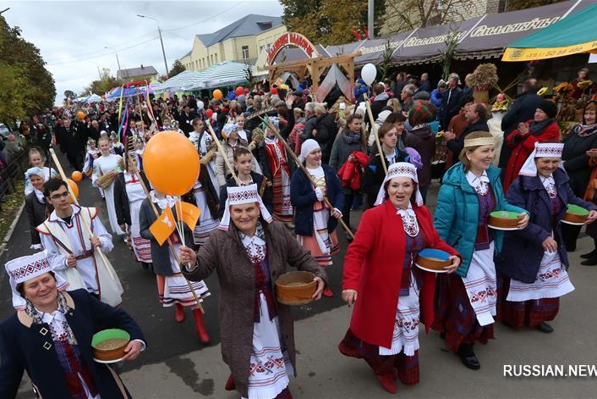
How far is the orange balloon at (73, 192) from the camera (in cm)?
462.1
